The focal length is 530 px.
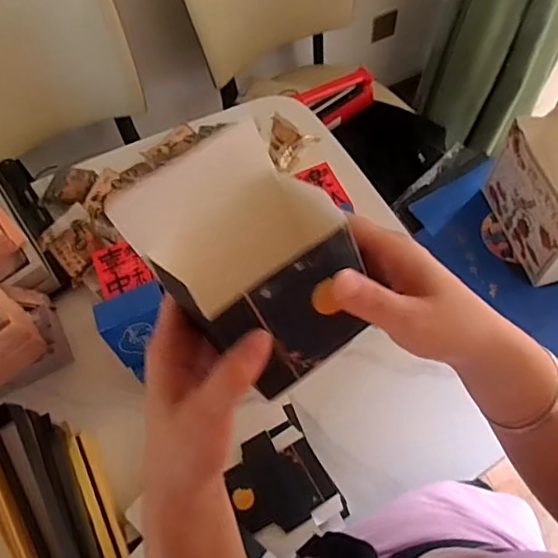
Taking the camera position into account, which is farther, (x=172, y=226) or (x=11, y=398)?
(x=11, y=398)

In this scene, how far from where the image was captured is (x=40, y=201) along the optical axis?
89.3 cm

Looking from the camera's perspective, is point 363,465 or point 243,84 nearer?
point 363,465

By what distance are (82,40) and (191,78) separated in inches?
11.84

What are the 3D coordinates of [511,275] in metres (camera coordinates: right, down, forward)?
(0.479, -0.009, 1.088)

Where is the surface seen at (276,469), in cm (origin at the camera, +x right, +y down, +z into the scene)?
(-0.4, 25.1, 70.0)

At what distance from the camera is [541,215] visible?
98.0 cm

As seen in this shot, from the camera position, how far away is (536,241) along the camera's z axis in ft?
3.369

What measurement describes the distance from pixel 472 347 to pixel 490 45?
1371 millimetres

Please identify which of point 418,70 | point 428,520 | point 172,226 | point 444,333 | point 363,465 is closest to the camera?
point 172,226

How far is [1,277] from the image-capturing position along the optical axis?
76.7 centimetres

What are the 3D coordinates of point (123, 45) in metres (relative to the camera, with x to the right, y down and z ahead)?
(-0.333, -0.500, 1.131)

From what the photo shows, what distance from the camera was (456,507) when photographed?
0.563m

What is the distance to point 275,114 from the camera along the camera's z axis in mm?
949

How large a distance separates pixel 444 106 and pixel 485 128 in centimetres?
14.7

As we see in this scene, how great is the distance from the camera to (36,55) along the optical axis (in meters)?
1.213

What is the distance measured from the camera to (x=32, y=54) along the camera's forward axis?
120.6 cm

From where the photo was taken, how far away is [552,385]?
33.2cm

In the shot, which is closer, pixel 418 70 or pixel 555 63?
pixel 555 63

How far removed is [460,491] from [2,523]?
0.514 m

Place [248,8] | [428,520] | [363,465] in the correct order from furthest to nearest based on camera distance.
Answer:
[248,8], [363,465], [428,520]

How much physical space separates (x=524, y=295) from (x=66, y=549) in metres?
0.933

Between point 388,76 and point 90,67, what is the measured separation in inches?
36.54
